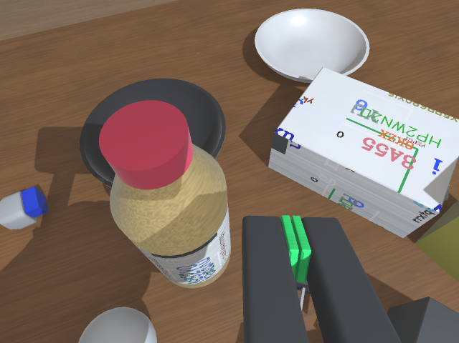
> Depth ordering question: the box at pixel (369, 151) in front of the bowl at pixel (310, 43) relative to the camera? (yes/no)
yes
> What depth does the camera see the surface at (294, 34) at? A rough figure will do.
33cm
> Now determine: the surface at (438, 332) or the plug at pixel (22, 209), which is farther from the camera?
the plug at pixel (22, 209)
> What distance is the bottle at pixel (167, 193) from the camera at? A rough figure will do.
11cm
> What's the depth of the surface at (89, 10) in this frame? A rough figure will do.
151cm
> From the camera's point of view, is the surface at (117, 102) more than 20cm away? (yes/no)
yes
